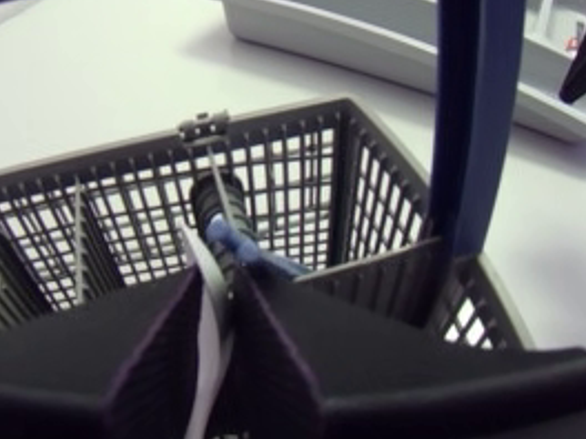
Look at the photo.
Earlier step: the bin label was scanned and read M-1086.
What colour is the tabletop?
The tabletop is white.

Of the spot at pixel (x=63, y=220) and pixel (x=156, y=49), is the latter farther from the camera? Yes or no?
Yes

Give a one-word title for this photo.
Gripper

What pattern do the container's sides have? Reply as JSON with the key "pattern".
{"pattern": "grid of open holes"}

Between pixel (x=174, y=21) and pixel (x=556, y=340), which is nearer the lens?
Pixel (x=556, y=340)

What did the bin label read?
It read M-1086.

